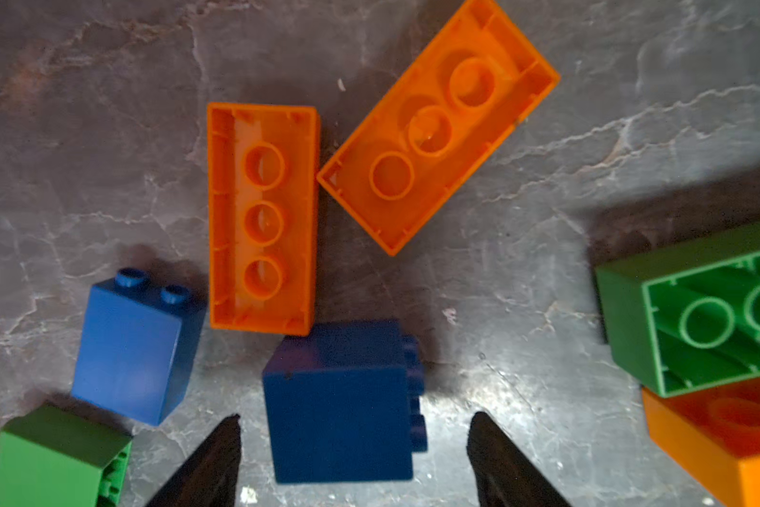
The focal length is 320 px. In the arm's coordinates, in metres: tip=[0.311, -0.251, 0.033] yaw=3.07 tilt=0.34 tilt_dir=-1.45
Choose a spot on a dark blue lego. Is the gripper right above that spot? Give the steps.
Dark blue lego: pixel (340, 406)
Spot straight below the gripper: (352, 435)
Gap right in the image ≈ -0.003 m
Gap up in the image ≈ 0.013 m
Image right, in the arm's axes = (cos(yaw), sin(yaw)) = (cos(3.07), sin(3.07)) = (-0.997, 0.072)
Image up, in the arm's axes = (-sin(yaw), cos(yaw)) = (-0.072, -0.997)
Move = gap right · image right + gap up · image up = -0.003 · (-0.997, 0.072) + 0.013 · (-0.072, -0.997) = (0.002, -0.013) m
Target = tip + move = (0.311, -0.251) + (0.002, -0.013) = (0.313, -0.264) m
Length of the move = √(0.002² + (-0.013)²) = 0.013 m
Lined up (within 0.02 m)? 0.013 < 0.02, so yes
